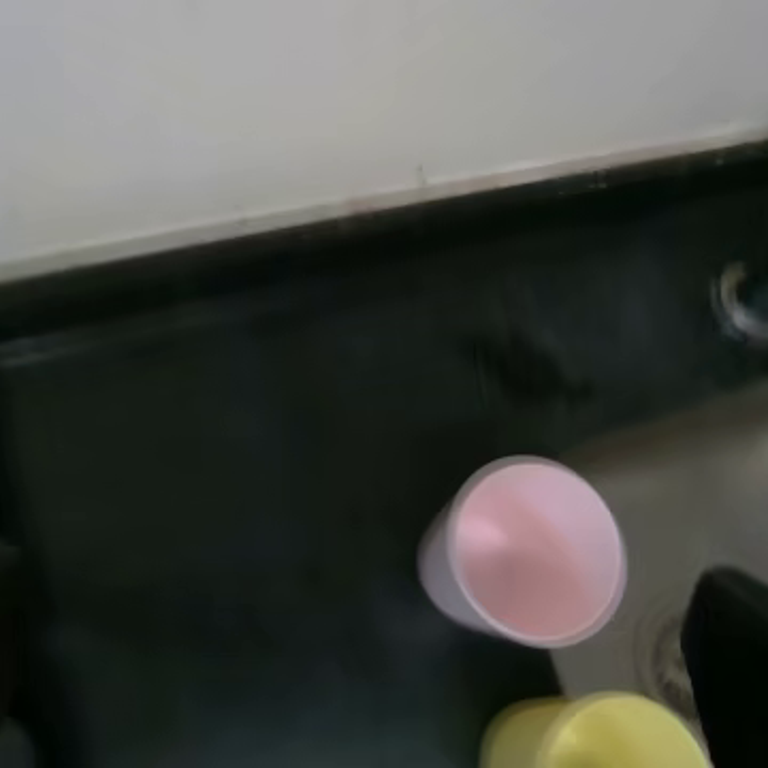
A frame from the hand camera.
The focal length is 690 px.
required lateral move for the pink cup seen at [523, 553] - Right
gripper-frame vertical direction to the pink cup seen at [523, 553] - Down
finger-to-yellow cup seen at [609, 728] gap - 25cm
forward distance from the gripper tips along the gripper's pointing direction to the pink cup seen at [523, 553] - 19cm
